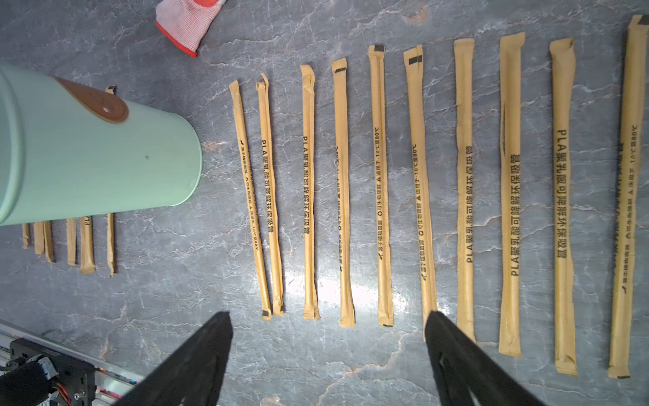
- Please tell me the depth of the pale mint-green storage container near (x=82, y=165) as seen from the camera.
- 16.4 centimetres
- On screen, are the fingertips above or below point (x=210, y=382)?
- Above
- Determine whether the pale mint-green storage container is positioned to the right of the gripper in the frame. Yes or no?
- No
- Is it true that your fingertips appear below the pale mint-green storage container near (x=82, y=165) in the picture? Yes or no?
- Yes
